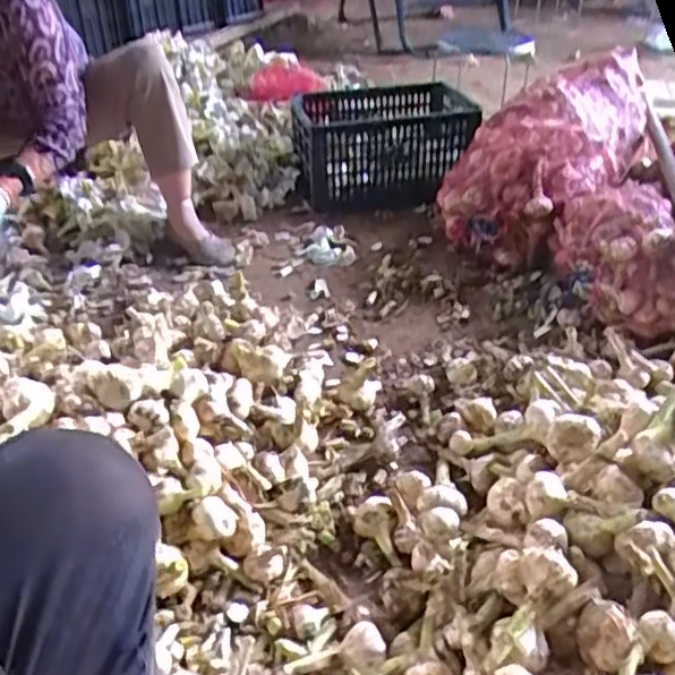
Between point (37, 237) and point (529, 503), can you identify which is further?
point (37, 237)

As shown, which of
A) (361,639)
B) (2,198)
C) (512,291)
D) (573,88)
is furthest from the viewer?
(573,88)

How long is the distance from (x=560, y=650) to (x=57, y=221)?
1.36 meters

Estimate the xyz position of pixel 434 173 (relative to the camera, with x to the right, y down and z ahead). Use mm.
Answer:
(244, -413, 1807)

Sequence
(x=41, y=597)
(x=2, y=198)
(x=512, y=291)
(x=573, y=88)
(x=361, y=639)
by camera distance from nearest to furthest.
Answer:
1. (x=41, y=597)
2. (x=361, y=639)
3. (x=2, y=198)
4. (x=512, y=291)
5. (x=573, y=88)

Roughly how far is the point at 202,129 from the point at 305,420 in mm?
1195

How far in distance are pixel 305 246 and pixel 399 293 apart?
11.57 inches

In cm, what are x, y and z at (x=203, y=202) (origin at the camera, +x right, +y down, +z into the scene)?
(-32.6, -32.9, 174.0)

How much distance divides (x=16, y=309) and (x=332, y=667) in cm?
94.3

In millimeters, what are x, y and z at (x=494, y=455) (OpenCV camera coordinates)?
(223, 168, 1018)

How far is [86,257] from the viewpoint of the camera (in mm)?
1483

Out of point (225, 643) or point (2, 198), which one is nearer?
point (225, 643)

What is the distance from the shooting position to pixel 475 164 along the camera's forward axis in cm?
158.1

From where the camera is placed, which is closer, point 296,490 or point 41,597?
point 41,597

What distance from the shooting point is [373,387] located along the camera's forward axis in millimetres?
1187

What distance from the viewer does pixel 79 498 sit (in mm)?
367

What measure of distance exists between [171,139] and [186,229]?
1.216 ft

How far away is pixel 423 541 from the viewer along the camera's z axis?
0.88 m

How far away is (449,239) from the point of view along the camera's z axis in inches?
63.31

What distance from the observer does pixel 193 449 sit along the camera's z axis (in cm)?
94.7

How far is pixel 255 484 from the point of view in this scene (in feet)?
3.14

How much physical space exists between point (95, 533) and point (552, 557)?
18.87 inches

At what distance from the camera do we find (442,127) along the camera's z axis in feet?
6.14
